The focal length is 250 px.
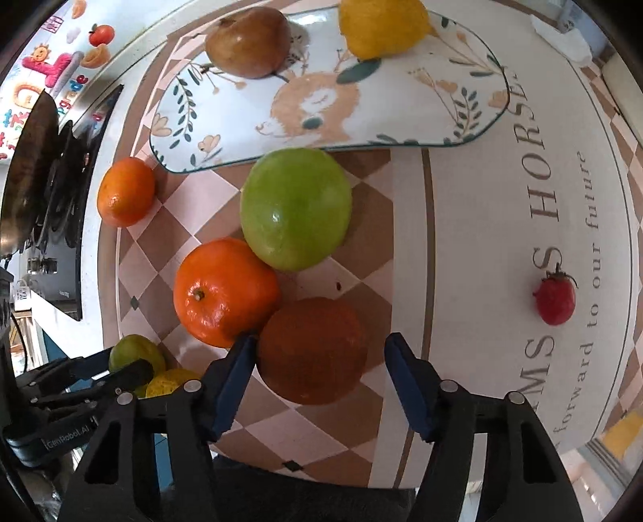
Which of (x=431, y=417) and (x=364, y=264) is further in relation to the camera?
(x=364, y=264)

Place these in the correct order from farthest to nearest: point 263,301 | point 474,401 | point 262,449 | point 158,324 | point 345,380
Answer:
point 158,324 > point 262,449 > point 263,301 > point 345,380 > point 474,401

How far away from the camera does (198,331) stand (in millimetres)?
118

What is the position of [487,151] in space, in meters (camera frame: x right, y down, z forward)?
(0.111, -0.080, 0.122)

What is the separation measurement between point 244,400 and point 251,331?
8.1cm

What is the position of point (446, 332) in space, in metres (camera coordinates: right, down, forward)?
(0.075, 0.036, 0.131)

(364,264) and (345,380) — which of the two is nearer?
(345,380)

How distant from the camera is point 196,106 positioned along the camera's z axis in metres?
0.166

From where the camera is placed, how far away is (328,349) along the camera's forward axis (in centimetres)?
9.9

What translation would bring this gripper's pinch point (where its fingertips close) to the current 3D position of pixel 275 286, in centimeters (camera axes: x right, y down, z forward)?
(-2.5, -2.9, 0.5)

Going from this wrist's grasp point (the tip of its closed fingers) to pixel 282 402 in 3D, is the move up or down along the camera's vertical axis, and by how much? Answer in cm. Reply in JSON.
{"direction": "down", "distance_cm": 5.5}

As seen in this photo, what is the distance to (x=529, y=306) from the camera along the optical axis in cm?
11.7

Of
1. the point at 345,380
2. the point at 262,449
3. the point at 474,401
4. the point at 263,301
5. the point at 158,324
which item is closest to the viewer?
the point at 474,401

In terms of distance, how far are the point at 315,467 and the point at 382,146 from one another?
224 millimetres

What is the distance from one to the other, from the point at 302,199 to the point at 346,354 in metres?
0.068

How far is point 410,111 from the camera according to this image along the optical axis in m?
0.125

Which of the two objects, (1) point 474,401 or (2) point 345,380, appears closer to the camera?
(1) point 474,401

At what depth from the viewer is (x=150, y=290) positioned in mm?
188

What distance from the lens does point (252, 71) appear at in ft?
0.434

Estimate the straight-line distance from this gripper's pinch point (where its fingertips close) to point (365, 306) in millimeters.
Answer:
34

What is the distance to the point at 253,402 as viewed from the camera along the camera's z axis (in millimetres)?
162

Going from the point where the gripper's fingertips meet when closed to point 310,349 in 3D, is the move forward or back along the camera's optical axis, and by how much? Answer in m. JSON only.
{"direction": "back", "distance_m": 0.031}

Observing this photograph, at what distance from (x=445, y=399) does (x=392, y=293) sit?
0.080m

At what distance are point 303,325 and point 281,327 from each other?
10 millimetres

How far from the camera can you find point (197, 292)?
114 mm

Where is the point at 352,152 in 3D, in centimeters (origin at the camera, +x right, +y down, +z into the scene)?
(2.1, -7.6, 14.4)

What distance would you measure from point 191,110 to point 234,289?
7.04 inches
